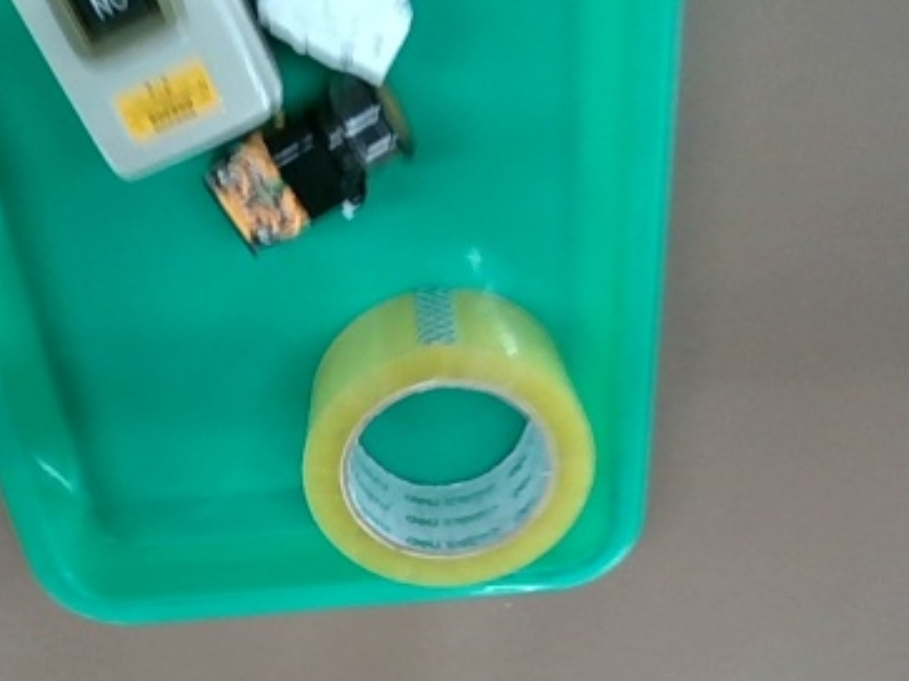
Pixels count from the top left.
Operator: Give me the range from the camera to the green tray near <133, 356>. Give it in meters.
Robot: 0.394 meters
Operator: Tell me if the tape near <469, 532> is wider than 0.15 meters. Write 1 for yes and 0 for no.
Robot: 0
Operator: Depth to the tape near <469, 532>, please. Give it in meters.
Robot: 0.402 meters
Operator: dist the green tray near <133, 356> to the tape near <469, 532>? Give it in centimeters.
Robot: 15.5 centimeters
